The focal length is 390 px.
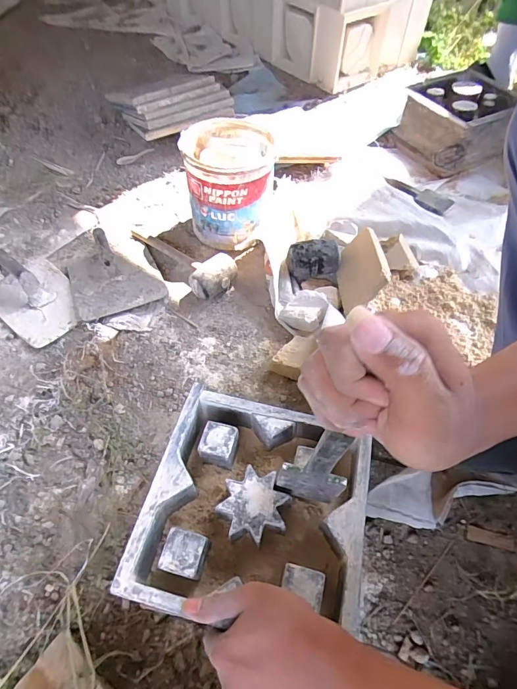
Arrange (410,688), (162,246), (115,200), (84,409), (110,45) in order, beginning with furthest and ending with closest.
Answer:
(110,45) > (115,200) > (162,246) > (84,409) > (410,688)

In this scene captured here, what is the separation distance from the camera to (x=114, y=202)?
930mm

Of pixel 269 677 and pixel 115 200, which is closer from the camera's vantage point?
pixel 269 677

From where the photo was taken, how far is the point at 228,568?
42.3 centimetres

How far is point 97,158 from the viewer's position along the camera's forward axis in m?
1.028

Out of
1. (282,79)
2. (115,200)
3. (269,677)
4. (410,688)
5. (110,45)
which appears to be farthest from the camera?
(110,45)

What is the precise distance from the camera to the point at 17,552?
505 mm

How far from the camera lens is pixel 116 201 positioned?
932mm

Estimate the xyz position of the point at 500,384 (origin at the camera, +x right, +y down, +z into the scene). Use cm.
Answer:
(15.5, 2.6, 25.0)

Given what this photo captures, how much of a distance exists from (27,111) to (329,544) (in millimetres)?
1422

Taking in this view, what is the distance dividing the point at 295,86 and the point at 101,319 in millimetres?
1025

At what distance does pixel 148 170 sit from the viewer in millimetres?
996

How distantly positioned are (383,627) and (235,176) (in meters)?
0.701

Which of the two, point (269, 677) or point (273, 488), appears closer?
point (269, 677)

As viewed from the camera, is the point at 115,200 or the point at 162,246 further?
the point at 115,200

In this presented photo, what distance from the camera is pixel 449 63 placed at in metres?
1.404

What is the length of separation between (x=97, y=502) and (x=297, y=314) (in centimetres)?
42.1

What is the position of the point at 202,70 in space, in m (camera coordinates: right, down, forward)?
(-0.189, -0.920, 1.310)

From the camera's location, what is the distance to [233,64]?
130.6 centimetres

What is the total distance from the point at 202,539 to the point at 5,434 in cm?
39.0

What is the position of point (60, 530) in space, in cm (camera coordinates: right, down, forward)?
(-26.4, 24.8, 51.9)

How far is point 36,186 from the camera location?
38.50 inches

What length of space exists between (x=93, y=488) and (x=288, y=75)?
51.89 inches
